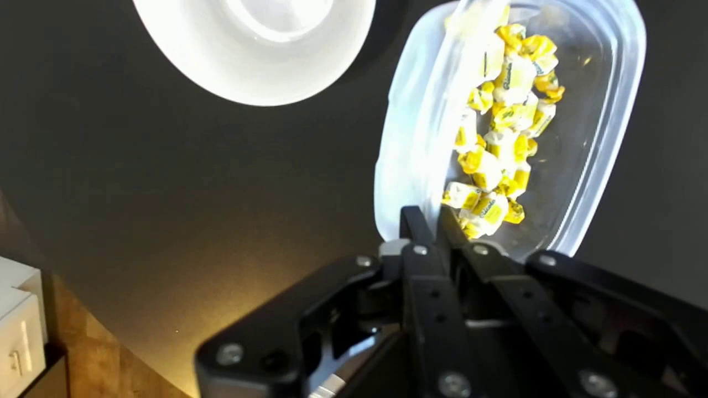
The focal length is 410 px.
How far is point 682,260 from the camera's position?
38.8cm

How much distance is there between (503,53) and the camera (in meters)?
0.209

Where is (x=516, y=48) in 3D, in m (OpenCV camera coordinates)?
(0.084, -0.079, 0.212)

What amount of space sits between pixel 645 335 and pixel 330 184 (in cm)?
32.1

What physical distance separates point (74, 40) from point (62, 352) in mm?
1833

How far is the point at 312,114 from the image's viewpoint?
14.52 inches

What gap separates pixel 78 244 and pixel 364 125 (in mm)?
383

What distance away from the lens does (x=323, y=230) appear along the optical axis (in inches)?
16.85

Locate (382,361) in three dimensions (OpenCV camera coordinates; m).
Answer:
(0.006, 0.034, 0.086)

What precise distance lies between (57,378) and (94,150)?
1812 mm

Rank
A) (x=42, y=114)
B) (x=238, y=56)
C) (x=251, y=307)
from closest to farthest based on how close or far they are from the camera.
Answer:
(x=238, y=56)
(x=42, y=114)
(x=251, y=307)

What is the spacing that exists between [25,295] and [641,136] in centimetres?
181.0

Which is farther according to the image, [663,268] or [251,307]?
[251,307]

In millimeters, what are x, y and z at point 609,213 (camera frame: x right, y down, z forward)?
(234, 12, 375)

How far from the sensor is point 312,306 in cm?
10.0

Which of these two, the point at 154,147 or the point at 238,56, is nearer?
the point at 238,56

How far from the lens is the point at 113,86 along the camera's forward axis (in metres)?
0.384

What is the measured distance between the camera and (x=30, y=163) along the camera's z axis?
44.3 centimetres

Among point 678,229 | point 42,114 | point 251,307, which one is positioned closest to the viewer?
point 678,229

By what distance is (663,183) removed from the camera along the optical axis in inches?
13.95

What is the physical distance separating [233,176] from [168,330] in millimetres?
267

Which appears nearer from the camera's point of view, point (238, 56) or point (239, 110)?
point (238, 56)

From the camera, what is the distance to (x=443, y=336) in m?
0.082
